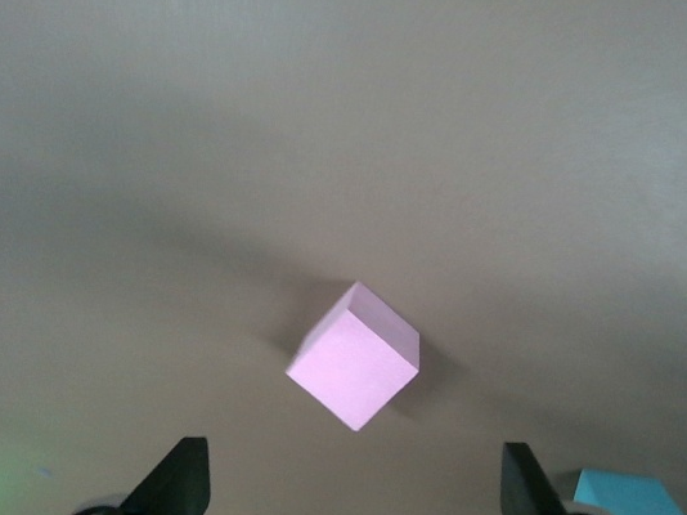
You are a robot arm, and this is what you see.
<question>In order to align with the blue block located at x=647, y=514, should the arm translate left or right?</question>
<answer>Pretty sure it's right.</answer>
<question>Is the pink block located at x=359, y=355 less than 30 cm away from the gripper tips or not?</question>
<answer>yes</answer>
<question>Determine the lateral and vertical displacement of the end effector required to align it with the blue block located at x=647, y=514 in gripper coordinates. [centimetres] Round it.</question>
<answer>It's 19 cm to the right and 11 cm down.</answer>
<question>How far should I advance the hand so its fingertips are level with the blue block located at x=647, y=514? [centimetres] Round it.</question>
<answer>Something like 16 cm.</answer>
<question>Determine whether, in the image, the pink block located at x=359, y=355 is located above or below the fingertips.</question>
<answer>The pink block located at x=359, y=355 appears above the fingertips in the image.</answer>
